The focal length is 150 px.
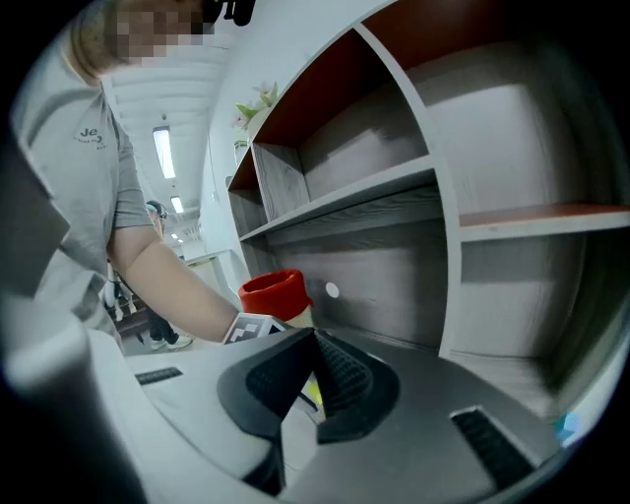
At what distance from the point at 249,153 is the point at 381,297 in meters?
0.478

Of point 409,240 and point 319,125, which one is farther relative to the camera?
point 319,125

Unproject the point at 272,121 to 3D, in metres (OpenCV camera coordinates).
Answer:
(-0.087, -0.263, 0.240)

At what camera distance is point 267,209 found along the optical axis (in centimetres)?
31.4

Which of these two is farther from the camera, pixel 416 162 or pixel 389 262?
pixel 389 262

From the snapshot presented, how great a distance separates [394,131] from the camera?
0.636 ft

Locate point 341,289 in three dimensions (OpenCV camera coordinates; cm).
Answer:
(7.1, 10.8, 39.7)

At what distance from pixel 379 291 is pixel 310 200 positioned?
0.287 metres

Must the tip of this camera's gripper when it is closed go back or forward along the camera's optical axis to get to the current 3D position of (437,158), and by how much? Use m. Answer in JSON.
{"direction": "back", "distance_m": 0.019}

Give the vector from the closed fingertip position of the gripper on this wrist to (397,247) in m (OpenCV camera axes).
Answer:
(0.158, -0.058, 0.147)

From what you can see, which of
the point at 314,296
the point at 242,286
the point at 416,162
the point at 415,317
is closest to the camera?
the point at 416,162

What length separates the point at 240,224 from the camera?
55.3cm

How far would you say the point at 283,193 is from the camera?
340 millimetres

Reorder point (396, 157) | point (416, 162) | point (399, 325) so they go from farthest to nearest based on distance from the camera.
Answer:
point (399, 325), point (396, 157), point (416, 162)

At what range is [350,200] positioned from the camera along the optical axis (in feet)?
0.649

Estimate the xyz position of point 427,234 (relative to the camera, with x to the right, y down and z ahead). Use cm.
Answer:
(18.3, -2.6, 20.7)

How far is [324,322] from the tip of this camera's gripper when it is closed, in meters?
0.446

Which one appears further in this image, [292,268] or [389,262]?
[292,268]

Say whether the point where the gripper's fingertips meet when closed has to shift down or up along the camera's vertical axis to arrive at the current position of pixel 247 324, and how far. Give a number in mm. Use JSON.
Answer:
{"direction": "down", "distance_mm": 36}

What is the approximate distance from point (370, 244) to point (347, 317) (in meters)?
0.235

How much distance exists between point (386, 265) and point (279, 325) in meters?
0.226

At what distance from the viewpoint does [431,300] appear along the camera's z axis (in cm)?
22.1

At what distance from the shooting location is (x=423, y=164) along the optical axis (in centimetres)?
9.6

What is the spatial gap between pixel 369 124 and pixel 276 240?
48.2cm

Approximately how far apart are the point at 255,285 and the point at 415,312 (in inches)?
17.05

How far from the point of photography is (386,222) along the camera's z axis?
25.1 centimetres

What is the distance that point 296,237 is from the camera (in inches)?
18.48
